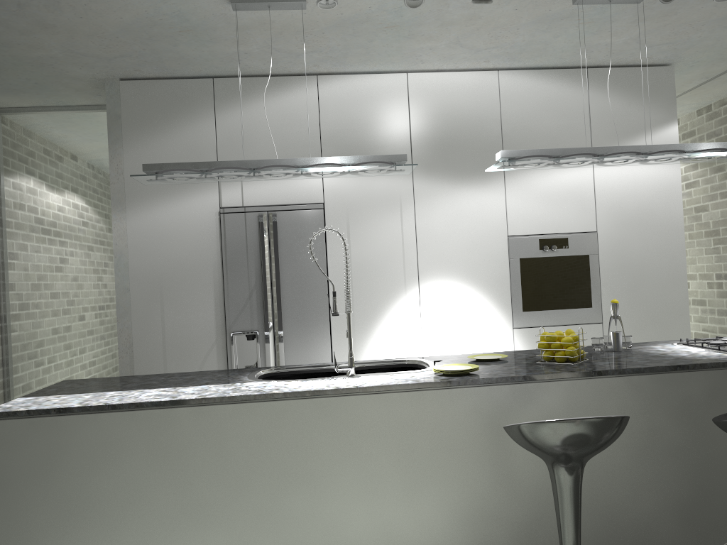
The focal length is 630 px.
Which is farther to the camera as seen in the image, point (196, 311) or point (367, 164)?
point (196, 311)

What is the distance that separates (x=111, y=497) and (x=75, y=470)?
0.19m

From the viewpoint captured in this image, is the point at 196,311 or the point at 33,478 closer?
the point at 33,478

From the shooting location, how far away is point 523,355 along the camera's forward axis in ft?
11.5

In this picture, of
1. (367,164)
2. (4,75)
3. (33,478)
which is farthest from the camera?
(4,75)

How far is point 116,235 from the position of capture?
4517 millimetres

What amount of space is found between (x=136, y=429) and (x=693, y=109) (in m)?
6.17

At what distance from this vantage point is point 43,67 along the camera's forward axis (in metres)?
4.26

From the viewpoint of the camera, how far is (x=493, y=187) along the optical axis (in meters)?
4.76

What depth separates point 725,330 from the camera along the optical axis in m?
6.15

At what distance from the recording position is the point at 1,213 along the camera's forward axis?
5077 mm

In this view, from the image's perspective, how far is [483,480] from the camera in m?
2.78

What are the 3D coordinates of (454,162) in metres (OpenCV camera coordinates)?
(0.68, -0.83, 4.73)

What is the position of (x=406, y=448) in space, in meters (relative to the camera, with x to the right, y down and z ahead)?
(0.19, 0.77, 2.76)

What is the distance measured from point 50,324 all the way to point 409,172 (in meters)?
3.34

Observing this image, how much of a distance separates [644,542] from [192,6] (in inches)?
139

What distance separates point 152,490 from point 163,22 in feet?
8.48

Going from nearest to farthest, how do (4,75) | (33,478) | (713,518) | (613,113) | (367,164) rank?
(33,478), (713,518), (367,164), (4,75), (613,113)

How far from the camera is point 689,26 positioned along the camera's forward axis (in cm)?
415

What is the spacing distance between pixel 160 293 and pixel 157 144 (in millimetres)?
1078

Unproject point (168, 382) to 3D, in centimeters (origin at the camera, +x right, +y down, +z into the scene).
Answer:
(-98, 56, 318)

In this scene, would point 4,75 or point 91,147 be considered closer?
point 4,75

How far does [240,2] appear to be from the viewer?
338cm
